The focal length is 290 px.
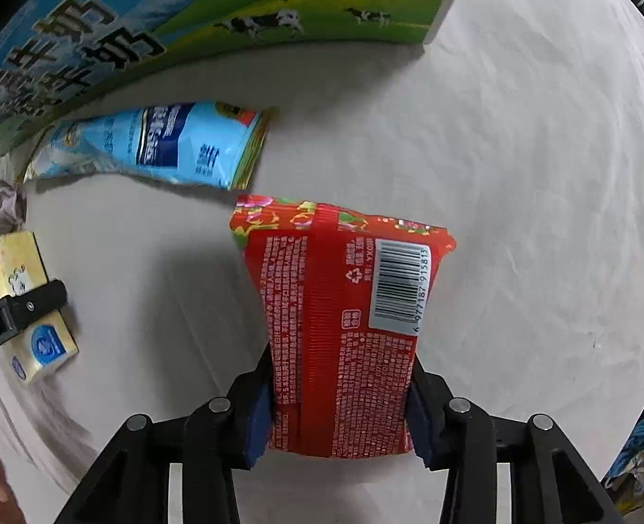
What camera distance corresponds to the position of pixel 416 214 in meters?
0.104

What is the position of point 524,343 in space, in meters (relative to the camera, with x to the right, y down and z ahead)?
(0.092, 0.036, 0.105)

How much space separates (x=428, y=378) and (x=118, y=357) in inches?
6.08

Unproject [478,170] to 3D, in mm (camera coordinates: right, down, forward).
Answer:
(62, -37, 99)

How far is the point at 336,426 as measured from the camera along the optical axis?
8.4 cm

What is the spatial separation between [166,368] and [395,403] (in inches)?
4.33

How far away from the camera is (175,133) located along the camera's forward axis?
0.102 metres

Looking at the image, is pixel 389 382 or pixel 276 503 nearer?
pixel 389 382

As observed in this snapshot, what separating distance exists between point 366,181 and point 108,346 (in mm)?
158

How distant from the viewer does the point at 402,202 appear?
104 millimetres

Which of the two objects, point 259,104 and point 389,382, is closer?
point 389,382

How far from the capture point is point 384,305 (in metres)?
0.081

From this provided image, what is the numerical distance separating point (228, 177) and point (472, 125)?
99mm

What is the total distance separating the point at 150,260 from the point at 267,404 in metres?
0.084

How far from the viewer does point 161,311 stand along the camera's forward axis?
0.390ft

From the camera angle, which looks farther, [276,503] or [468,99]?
[276,503]

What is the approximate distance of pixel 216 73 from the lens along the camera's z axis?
107 millimetres

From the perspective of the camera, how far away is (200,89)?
0.356ft

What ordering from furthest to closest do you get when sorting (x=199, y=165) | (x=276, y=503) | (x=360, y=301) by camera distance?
(x=276, y=503), (x=199, y=165), (x=360, y=301)

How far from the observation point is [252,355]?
0.119 metres

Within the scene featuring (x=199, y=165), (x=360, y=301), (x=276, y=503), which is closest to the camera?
(x=360, y=301)

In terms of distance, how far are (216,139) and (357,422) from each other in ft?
0.379

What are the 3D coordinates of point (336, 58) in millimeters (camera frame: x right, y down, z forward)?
(5, -87, 101)
